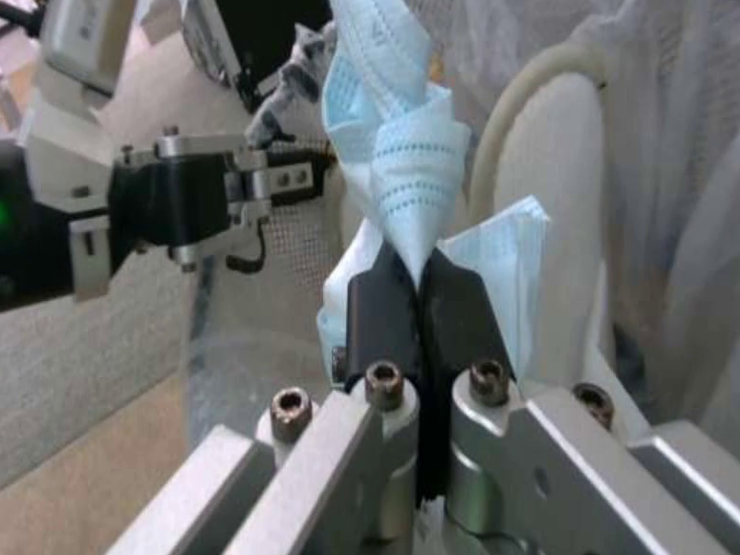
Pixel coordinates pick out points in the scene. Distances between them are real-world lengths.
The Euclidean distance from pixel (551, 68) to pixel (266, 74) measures 45.4 in.
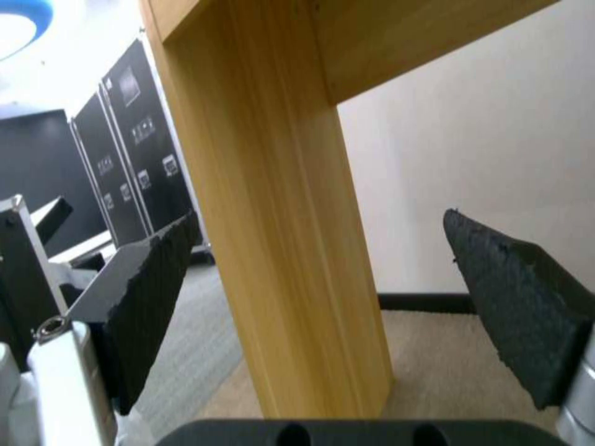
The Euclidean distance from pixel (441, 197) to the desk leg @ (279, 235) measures 18.9 in.
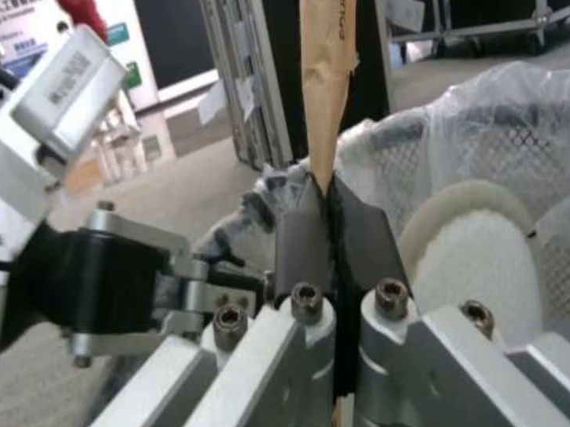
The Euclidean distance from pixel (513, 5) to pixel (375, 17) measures 43.4 in.
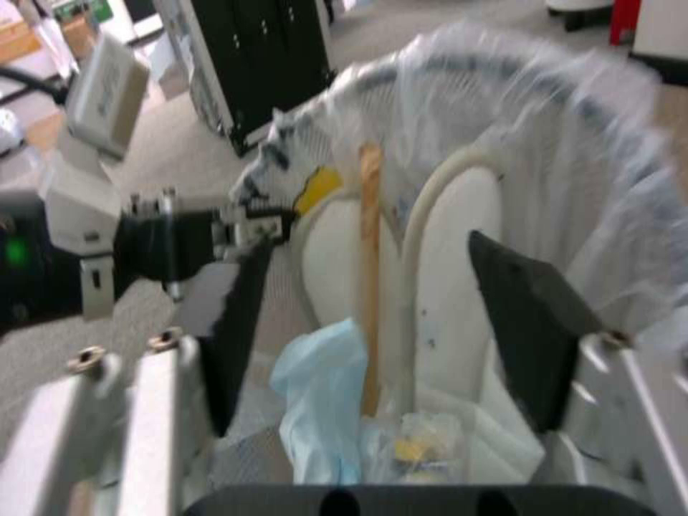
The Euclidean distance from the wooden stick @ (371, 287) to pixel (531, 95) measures 5.3 in.
